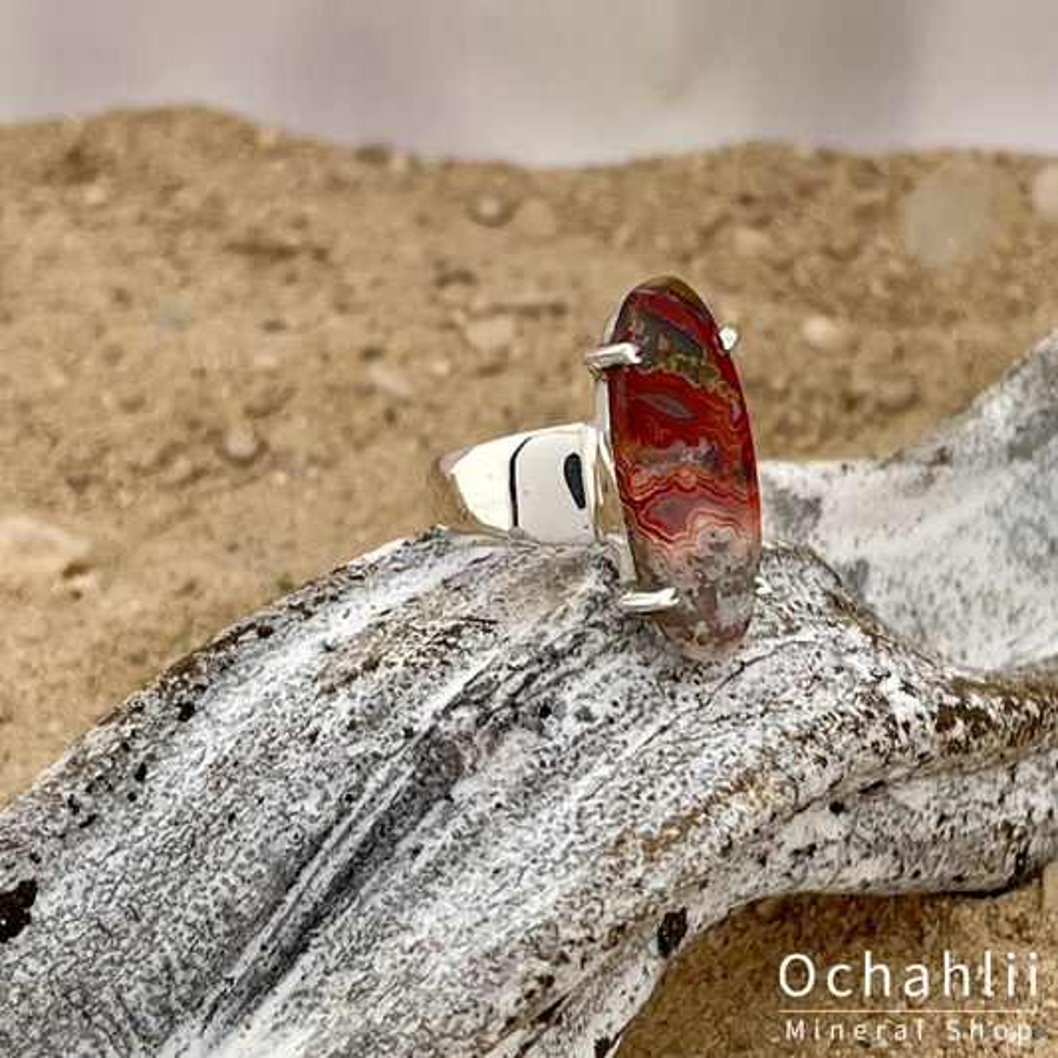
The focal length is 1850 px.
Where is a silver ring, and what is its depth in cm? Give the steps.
Location: (640, 471)
Edges: (616, 308), (683, 654)
Apparent size = sqrt((683 - 616)^2 + (654 - 308)^2) = 352 px
Real size: about 2.7 cm
Depth = focal length * real size / apparent size = 1850 * 2.7 / 352 = 14.2 cm
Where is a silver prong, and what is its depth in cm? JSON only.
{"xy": [648, 600], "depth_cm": 13.9}
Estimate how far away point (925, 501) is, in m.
0.193
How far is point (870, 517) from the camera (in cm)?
19.0
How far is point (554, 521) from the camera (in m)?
0.153
